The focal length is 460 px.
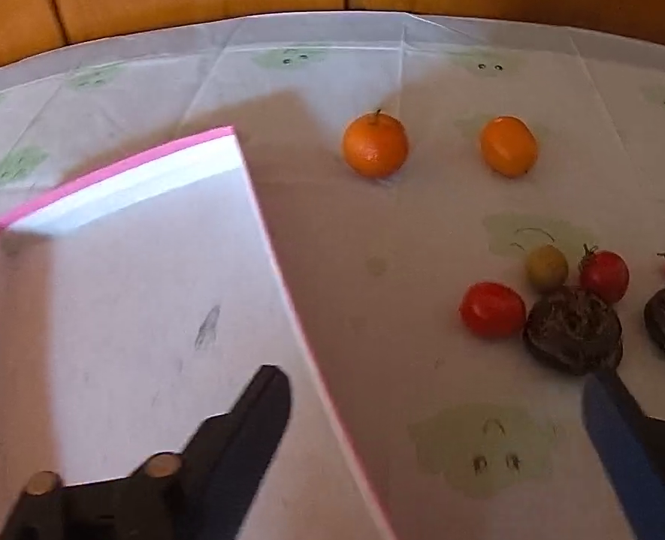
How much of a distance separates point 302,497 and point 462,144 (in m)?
0.24

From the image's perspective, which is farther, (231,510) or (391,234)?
(391,234)

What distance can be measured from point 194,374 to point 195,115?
8.23 inches

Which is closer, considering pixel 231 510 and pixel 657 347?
pixel 231 510

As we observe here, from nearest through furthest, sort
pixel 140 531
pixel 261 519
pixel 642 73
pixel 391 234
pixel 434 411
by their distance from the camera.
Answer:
pixel 140 531
pixel 261 519
pixel 434 411
pixel 391 234
pixel 642 73

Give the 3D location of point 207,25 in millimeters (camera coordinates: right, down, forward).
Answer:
(-144, -249, 426)

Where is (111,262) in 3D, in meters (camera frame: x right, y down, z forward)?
(-0.135, -0.003, 0.256)

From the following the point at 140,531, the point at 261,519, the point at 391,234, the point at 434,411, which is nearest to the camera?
the point at 140,531

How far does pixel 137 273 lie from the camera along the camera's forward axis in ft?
0.82

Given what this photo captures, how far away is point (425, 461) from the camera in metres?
0.18

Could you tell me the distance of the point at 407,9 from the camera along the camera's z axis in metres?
0.43

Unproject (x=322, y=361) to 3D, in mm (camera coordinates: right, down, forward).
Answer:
(-5, 43, 217)

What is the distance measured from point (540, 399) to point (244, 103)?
0.945 feet

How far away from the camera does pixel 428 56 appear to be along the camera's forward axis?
359 mm

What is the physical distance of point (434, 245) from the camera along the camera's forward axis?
0.25 m

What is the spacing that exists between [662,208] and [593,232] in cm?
6.6

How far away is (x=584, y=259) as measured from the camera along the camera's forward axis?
8.55 inches

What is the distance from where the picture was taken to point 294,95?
336mm

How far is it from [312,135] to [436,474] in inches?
8.94

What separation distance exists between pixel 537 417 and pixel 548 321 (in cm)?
4.6

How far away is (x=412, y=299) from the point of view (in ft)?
0.76

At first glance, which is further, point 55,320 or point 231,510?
point 55,320

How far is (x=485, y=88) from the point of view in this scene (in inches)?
13.00
